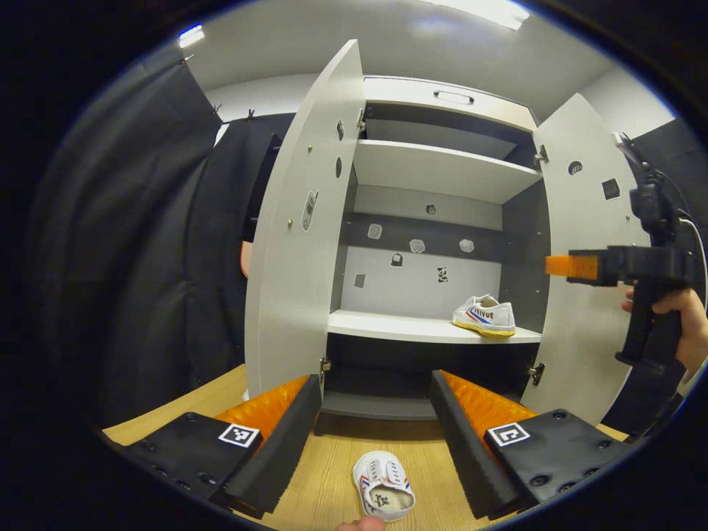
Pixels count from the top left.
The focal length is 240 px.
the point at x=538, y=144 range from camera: 40.4 cm
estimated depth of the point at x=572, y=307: 28.3 cm
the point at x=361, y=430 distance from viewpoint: 43.6 cm
